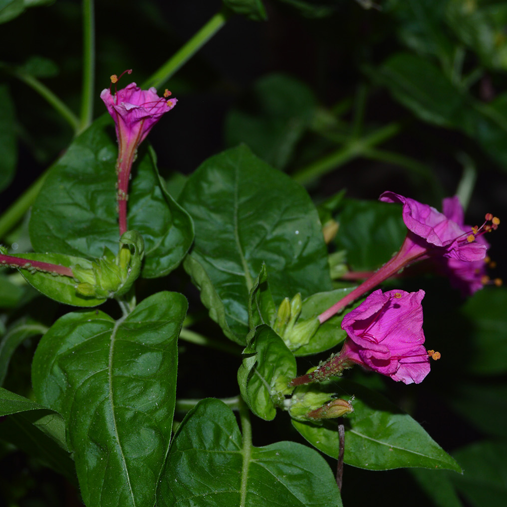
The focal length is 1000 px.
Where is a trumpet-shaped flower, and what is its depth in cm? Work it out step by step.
Location: (389, 335)
Opposite edges: (368, 295), (412, 383)
Size in pixels = √((412 − 368)² + (383 − 295)²) = 98 px
Physical size ≈ 2.3 cm
Distance = focal length × physical size ÷ size in pixels = 1000 × 2.3 ÷ 98 = 23.5 cm
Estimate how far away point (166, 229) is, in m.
0.270
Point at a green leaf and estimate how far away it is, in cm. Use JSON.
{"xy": [115, 404], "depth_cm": 23.9}
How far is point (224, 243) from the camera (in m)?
0.282
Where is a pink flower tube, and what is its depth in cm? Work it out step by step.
Location: (429, 245)
Opposite edges: (317, 316), (493, 216)
Size in pixels = √((493 − 317)² + (316 − 216)²) = 202 px
Physical size ≈ 5.2 cm
Distance = focal length × physical size ÷ size in pixels = 1000 × 5.2 ÷ 202 = 25.7 cm
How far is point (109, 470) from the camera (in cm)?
23.4
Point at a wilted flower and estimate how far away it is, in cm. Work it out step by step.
Location: (132, 130)
Opposite edges: (119, 233), (131, 70)
Size in pixels = √((131 − 119)² + (233 − 70)²) = 163 px
Physical size ≈ 4.1 cm
Distance = focal length × physical size ÷ size in pixels = 1000 × 4.1 ÷ 163 = 25.2 cm
